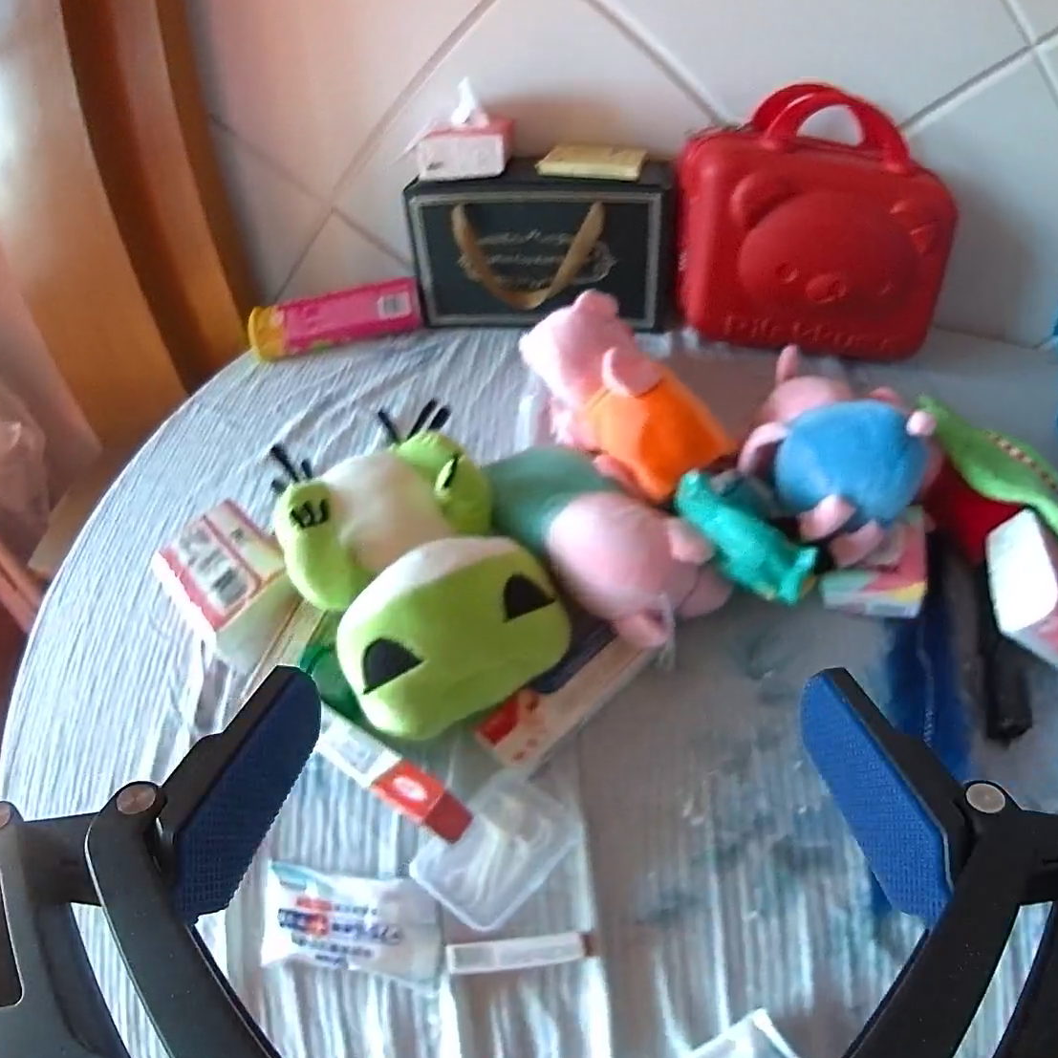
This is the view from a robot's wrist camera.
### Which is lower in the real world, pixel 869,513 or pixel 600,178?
It's pixel 869,513.

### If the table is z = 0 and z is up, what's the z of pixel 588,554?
It's 9.1 cm up.

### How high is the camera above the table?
It's 36.1 cm up.

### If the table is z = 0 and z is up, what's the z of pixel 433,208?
Its height is 15.9 cm.

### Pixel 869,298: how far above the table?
Its height is 10.2 cm.

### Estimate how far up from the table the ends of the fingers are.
I'd estimate 24.1 cm.

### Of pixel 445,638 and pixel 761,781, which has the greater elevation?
Pixel 445,638 is higher.

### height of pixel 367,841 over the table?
Its height is 0.0 cm.

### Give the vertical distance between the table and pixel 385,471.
It's 9.5 cm up.

